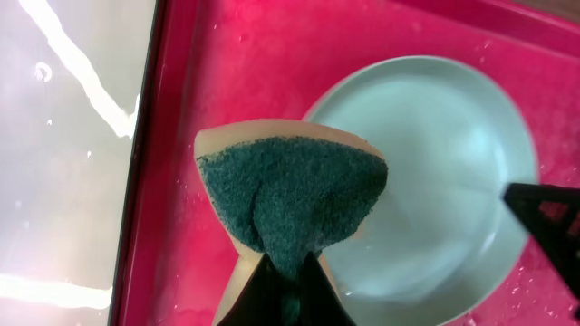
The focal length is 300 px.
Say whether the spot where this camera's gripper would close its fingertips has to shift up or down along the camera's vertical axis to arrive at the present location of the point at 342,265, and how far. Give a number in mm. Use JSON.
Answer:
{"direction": "down", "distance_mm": 40}

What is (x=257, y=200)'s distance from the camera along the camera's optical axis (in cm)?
8.3

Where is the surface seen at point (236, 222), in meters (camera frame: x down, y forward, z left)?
(0.017, 0.084, 0.015)

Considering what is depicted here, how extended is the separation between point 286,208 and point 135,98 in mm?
139

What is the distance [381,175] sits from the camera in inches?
3.66

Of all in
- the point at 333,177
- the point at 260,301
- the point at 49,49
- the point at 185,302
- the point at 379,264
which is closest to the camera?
the point at 260,301

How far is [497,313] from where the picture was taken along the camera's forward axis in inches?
9.43

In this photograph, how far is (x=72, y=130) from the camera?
0.171m

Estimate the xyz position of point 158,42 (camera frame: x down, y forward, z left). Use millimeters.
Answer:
(-69, 165, 75)

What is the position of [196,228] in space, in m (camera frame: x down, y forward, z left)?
(0.042, 0.191, 0.061)

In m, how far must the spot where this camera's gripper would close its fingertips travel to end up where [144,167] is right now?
0.119

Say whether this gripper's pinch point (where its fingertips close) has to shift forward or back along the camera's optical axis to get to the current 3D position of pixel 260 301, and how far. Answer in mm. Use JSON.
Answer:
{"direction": "back", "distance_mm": 31}

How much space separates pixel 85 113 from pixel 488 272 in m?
0.302

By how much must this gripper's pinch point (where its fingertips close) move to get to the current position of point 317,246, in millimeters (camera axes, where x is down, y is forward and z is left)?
(-9, -8, -9)

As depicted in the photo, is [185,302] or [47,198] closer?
[47,198]

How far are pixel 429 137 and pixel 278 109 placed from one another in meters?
0.109

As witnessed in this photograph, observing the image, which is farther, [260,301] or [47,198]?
[47,198]

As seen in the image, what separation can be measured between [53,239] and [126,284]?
52mm

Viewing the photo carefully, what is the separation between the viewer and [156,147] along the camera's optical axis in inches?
6.87

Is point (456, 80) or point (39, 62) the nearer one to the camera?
point (39, 62)

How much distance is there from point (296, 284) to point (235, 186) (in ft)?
0.106

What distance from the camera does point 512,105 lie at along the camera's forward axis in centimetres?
21.2

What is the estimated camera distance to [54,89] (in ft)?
0.548

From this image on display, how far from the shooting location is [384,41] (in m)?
0.198

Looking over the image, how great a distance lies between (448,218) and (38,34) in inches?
11.39

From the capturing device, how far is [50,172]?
0.564 feet

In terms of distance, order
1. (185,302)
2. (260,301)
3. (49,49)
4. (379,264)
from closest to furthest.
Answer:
(260,301) < (49,49) < (185,302) < (379,264)
